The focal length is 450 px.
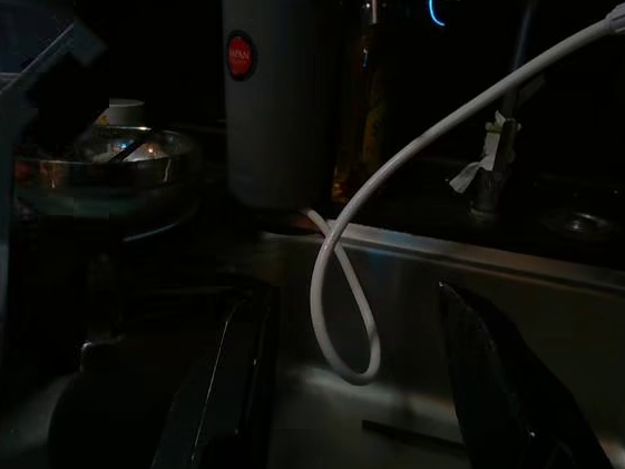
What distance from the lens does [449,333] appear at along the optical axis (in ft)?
0.33

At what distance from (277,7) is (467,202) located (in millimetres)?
295

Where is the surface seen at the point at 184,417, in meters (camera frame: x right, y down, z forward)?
(-0.019, 0.027, 0.068)

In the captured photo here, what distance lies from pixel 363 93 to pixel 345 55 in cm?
4.2

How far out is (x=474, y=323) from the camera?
8.9cm

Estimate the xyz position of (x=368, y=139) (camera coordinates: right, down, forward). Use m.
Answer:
(0.061, -0.104, 0.491)

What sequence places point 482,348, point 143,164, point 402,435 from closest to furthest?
point 482,348 < point 143,164 < point 402,435

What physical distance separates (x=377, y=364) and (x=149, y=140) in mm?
311

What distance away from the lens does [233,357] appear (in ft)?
0.26

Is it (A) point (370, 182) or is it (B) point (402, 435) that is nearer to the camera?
(A) point (370, 182)

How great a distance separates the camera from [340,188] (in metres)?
0.52

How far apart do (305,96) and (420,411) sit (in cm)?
36.1

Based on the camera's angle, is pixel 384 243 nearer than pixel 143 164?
No

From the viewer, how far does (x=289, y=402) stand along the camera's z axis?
19.93 inches

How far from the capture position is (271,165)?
466mm

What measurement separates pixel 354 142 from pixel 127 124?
1.003 ft

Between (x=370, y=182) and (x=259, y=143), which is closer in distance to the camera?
(x=370, y=182)

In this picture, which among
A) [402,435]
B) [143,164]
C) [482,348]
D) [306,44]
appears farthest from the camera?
[402,435]

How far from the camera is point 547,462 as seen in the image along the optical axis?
6.4cm

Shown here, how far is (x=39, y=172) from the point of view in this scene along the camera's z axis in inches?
13.43

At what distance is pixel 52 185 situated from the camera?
0.35m

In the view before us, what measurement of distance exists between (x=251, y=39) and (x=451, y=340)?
389mm

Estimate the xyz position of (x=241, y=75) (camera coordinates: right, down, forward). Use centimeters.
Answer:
(-6.9, -15.4, 43.5)
